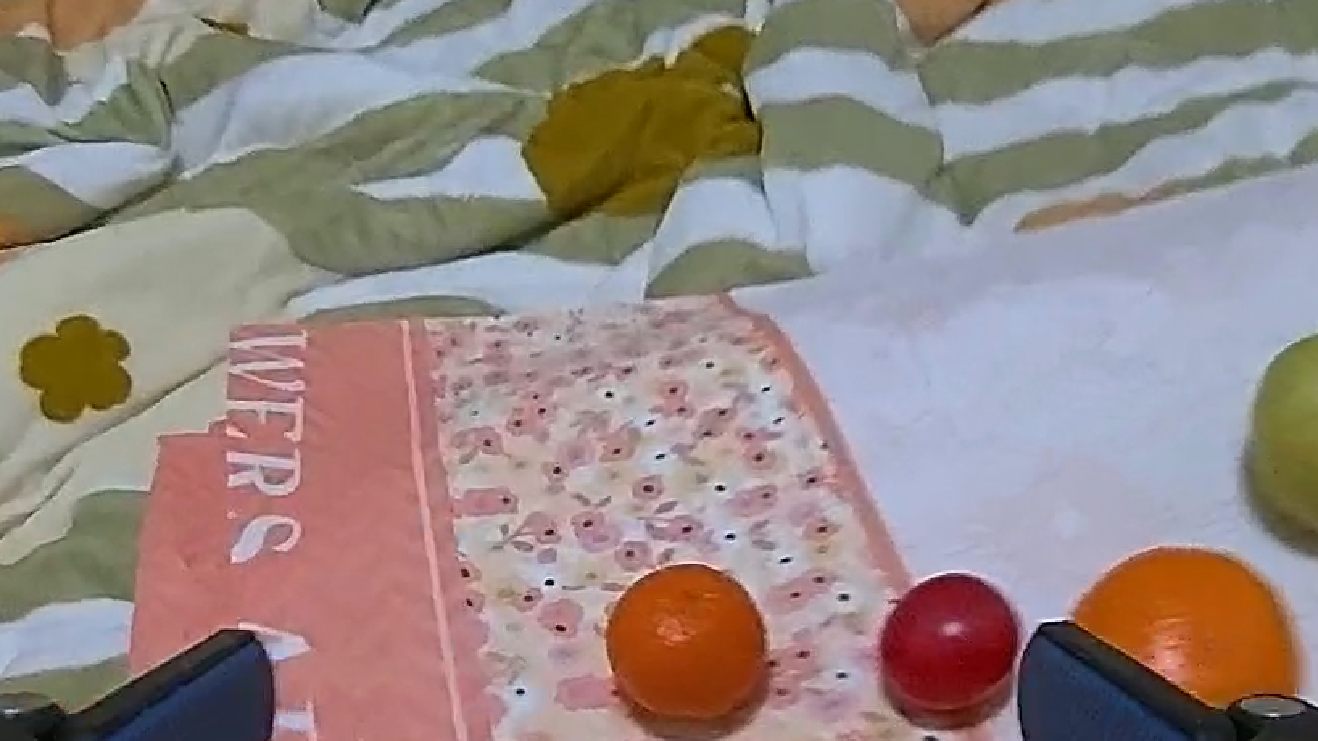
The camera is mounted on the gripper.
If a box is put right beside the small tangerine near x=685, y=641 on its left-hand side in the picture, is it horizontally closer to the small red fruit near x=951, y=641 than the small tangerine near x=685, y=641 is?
No
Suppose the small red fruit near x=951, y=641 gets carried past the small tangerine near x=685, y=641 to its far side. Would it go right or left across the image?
Left
